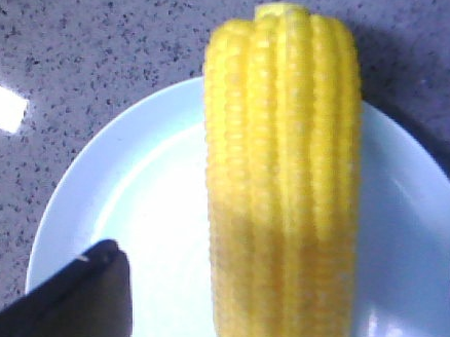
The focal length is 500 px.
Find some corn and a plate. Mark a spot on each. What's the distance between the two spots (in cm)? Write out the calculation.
Corn: at (283, 100), depth ≈ 14.8 cm
Plate: at (132, 189), depth ≈ 22.3 cm
Difference across the image ≈ 7.5 cm
Depth difference = 22.3 - 14.8 = 7.5 cm
Straight-line distance = √(difference across the image² + depth difference²) = √(7.5² + 7.5²) = 10.6 cm
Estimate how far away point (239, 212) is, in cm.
15.6
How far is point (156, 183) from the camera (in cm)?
22.1
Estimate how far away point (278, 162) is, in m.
0.151
